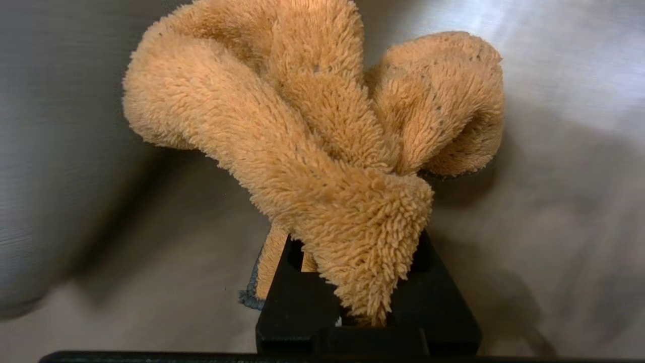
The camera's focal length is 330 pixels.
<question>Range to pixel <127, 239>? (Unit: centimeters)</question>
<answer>Along the camera's viewing axis, pixel <127, 239> is 24.3cm out.</answer>
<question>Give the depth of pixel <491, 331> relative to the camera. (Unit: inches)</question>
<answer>The camera sees pixel <491, 331> at a depth of 5.6in.</answer>
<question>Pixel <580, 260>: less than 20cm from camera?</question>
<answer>Yes.</answer>
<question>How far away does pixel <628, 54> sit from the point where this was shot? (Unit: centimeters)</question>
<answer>In this image, the depth of pixel <628, 54> is roughly 11.3cm.</answer>
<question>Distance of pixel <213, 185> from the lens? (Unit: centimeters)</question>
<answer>From the lens, pixel <213, 185> is about 20.2cm away.</answer>
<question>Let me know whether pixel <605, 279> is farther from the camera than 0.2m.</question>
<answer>No.</answer>
